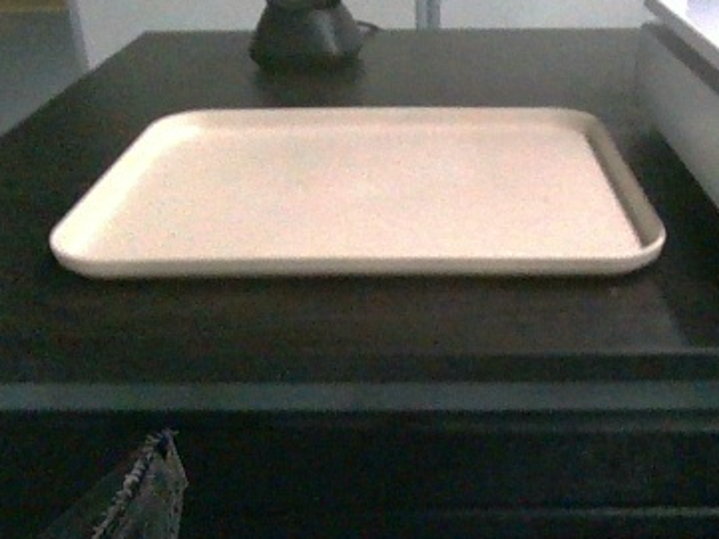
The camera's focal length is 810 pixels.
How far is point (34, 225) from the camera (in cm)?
43.7
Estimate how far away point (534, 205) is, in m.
0.447
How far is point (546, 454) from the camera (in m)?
0.342
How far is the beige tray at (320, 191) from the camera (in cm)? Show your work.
Actual size ≈ 30.6 cm
Edges: (86, 194), (639, 189)
Size in the image = sqrt((639 - 86)^2 + (194 - 189)^2) = 553 px
Depth = focal length * actual size / size in the image = 810 * 30.6 / 553 = 44.8 cm
